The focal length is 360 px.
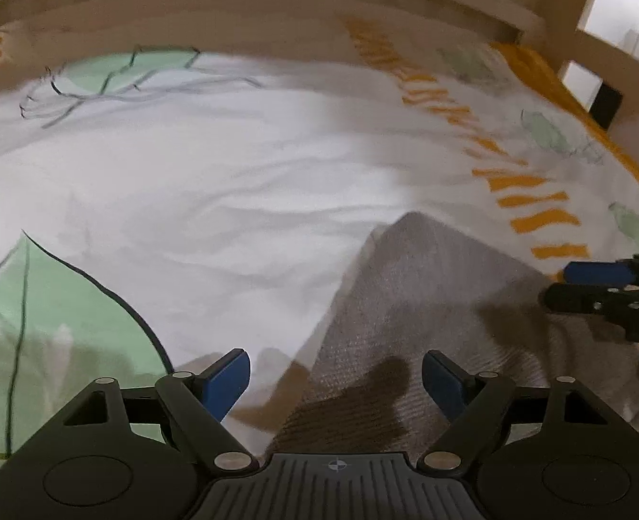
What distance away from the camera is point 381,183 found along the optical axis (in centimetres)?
27.1

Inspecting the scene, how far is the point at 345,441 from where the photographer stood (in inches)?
4.77

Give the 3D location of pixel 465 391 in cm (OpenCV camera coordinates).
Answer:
(4.3, 3.9, 9.4)

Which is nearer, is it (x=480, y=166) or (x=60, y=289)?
(x=60, y=289)

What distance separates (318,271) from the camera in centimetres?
20.2

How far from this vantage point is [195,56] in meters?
0.387

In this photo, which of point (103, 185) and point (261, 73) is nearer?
point (103, 185)

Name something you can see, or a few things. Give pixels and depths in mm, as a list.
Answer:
- white sheet (207, 185): 239 mm
- grey knitted garment (416, 300): 174 mm

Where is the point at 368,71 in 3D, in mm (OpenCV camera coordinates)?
(67, -267, 451)

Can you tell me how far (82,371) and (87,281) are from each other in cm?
5.9

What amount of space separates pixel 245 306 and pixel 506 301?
0.493ft

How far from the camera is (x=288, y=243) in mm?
213

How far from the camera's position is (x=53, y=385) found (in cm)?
13.1

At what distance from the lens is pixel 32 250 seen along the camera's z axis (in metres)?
0.183

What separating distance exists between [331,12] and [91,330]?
2.478 ft

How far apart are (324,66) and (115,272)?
1.253 ft

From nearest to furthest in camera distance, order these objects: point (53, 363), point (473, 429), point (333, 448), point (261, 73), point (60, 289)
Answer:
point (473, 429), point (333, 448), point (53, 363), point (60, 289), point (261, 73)

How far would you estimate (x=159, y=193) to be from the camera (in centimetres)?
22.8
